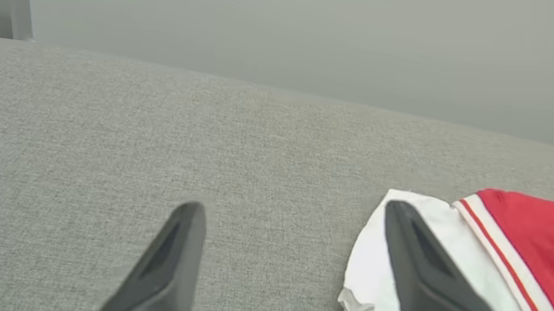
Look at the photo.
distance point (61, 256) and point (298, 86)
A) 53.8 cm
B) 127.1 cm
C) 195.5 cm
D) 82.7 cm
A

distance point (138, 51) and point (518, 11)
A) 97.9 cm
B) 54.6 cm
C) 175.7 cm
B

distance point (414, 18) and point (289, 57)
A) 18.5 cm
B) 12.4 cm
C) 27.5 cm
A

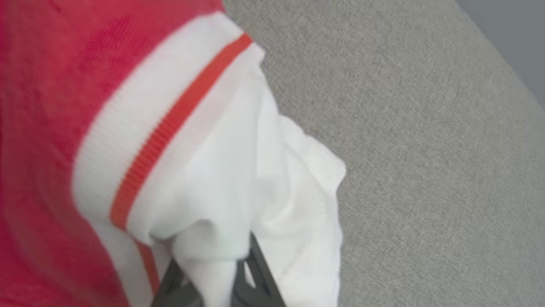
distance point (486, 112) and point (450, 72)
A) 2.3 cm
B) 4.5 cm
B

distance point (473, 265) and point (390, 248)
A) 7.9 cm
B) 11.9 cm
A

distance point (344, 132) and point (419, 126)
A) 6.2 cm
B) 3.6 cm
A

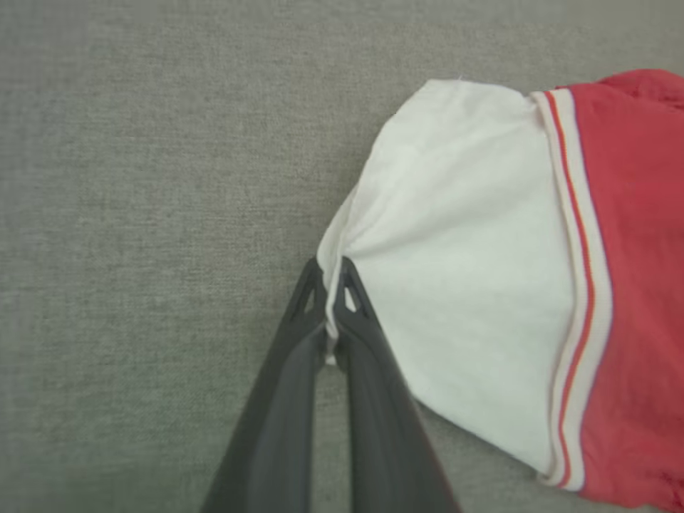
distance point (464, 484) and point (189, 424)
A) 32.3 cm
B) 17.8 cm
C) 9.9 cm
D) 5.5 cm
C

distance point (186, 200) and point (496, 85)
A) 7.9 cm
B) 16.4 cm
C) 3.9 cm
B

distance point (92, 68) and point (423, 268)
A) 15.4 cm
B) 31.8 cm
A

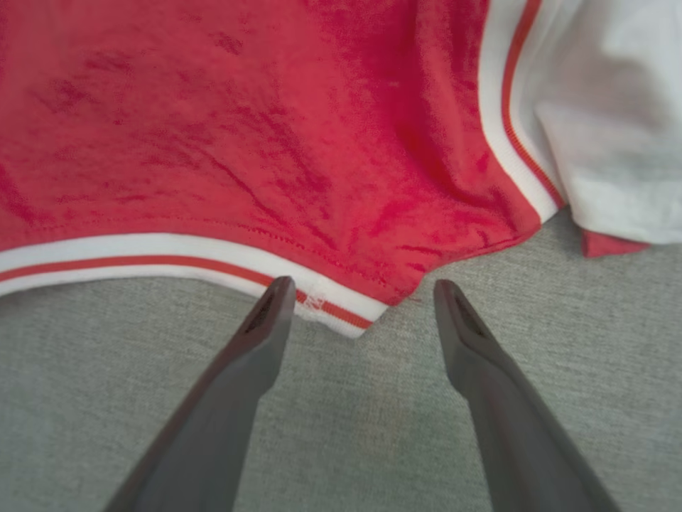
distance point (560, 313) and point (400, 436)
A) 14.7 cm
B) 7.0 cm
B

distance point (192, 240) and point (20, 196)
A) 1.8 cm
B) 3.4 cm
C) 6.5 cm
D) 0.9 cm
C

distance point (77, 466) and point (87, 329)
A) 4.9 cm
B) 7.8 cm
C) 3.1 cm
A

